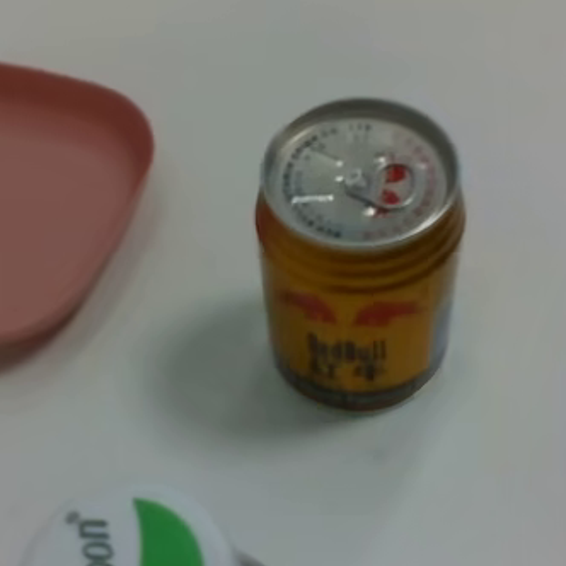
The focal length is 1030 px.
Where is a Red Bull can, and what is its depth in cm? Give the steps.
Pixel: (363, 258)
Edges: (259, 255), (456, 255)
Size in the image = 456 - 259 = 197 px
Real size: about 5.5 cm
Depth = focal length * real size / size in the image = 1030 * 5.5 / 197 = 28.8 cm
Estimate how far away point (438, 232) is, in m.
0.27
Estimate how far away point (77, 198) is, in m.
0.41
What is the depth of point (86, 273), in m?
0.37
